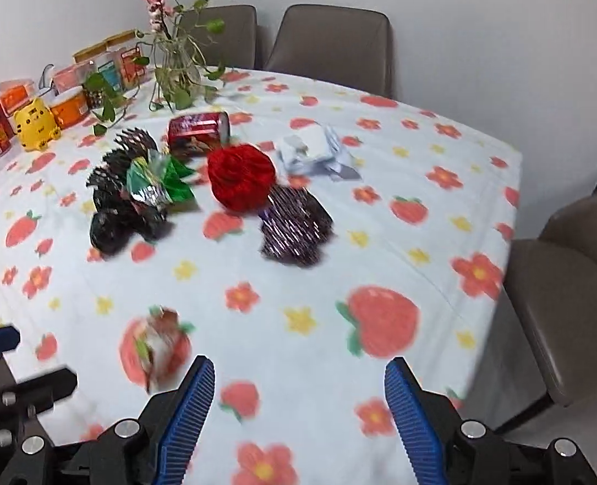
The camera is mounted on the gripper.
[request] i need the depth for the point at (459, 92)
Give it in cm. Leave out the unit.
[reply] 98.6
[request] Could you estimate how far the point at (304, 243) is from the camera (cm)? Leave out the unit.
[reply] 34.9
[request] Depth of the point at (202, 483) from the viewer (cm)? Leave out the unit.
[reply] 20.9
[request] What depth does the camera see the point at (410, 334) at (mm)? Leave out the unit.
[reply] 298
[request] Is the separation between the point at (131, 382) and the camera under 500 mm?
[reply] yes
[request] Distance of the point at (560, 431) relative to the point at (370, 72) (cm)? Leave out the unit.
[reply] 141.2
